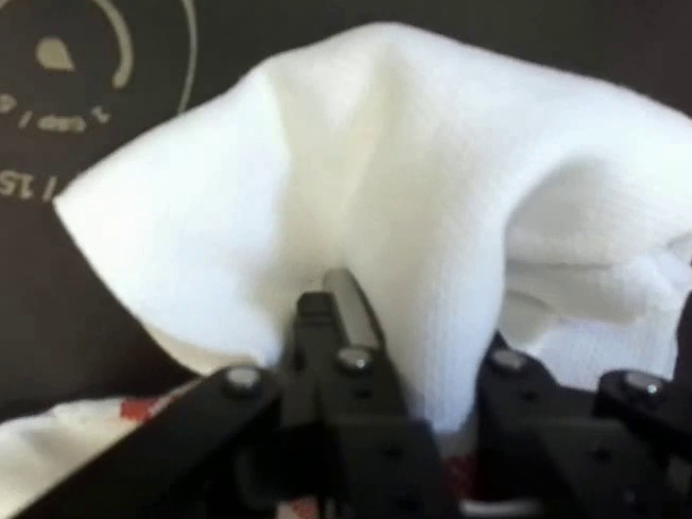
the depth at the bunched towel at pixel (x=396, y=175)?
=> Looks like 5.6 in.
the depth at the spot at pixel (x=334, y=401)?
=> Looks like 4.6 in.
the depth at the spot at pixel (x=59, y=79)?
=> Looks like 5.9 in.
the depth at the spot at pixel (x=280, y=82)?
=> Looks like 5.8 in.
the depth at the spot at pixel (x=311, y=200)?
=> Looks like 6.1 in.
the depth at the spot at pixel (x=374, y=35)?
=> Looks like 5.7 in.
